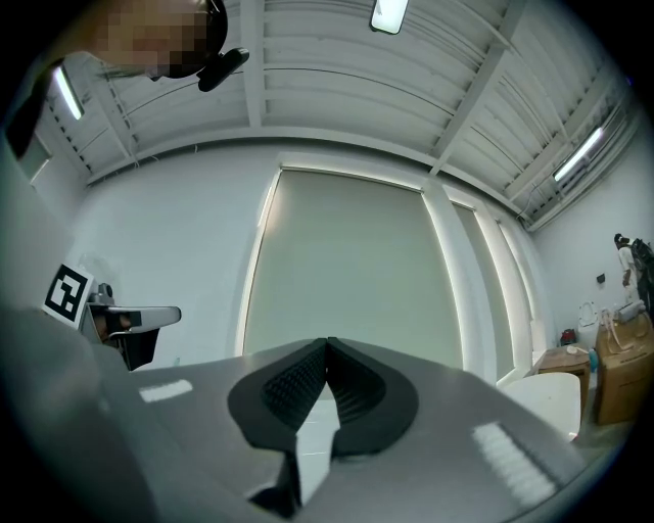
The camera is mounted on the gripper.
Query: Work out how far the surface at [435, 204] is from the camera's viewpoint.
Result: Looks like 54.6 inches.
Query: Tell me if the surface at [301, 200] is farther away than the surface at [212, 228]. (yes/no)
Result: yes
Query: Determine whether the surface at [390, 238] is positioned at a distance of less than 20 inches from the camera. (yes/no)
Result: no
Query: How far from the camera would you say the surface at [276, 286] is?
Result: Its depth is about 34.8 inches.
